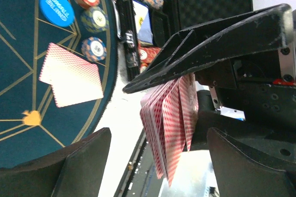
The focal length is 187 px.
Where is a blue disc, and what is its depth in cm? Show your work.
Position in the image: (56, 10)
Edge pixels: (42, 13), (74, 13)
Span in pixels = 74 - 42 = 32 px
True span ≈ 4.7 cm
Depth = focal length × true span / span in pixels = 187 × 4.7 / 32 = 27.5 cm
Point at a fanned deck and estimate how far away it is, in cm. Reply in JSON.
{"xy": [170, 125], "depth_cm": 12.6}
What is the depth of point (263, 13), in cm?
10.2
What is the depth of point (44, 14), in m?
0.270
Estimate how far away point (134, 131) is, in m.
0.434
